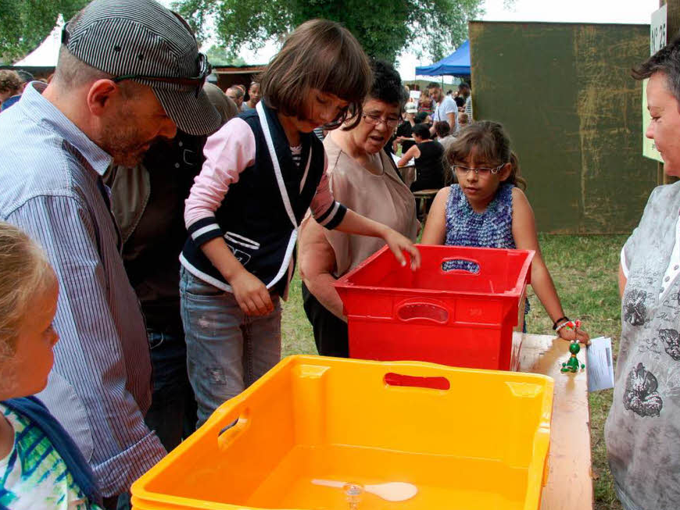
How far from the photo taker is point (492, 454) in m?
1.44

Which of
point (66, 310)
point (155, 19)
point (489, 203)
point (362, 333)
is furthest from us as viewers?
point (489, 203)

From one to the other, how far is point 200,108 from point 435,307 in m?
0.80

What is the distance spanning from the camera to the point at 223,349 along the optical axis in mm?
2055

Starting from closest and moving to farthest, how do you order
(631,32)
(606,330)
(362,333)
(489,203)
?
(362,333) → (489,203) → (606,330) → (631,32)

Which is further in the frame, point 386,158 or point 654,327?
point 386,158

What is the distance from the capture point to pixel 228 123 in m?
1.91

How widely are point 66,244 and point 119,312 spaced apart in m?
0.24

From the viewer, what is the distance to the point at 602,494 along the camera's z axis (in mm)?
3165

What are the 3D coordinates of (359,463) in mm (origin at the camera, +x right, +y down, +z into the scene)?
(42, 440, 1481)

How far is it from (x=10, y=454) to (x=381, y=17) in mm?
21079

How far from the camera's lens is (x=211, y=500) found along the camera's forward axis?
122 cm

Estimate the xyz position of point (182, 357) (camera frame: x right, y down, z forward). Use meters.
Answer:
(-0.52, 0.34, 2.33)

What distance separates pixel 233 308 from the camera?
2049 millimetres

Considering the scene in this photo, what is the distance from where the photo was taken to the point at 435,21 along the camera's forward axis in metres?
23.3

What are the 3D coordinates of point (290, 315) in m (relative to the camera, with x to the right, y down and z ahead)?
(-0.41, 0.50, 5.78)

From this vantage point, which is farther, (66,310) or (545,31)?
(545,31)

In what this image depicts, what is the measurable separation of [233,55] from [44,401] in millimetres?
24105

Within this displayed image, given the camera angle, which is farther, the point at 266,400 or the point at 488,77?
the point at 488,77

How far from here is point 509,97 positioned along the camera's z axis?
300 inches

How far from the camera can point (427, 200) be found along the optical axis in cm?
875

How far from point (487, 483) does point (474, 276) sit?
43.9 inches

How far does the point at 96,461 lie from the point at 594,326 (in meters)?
4.45
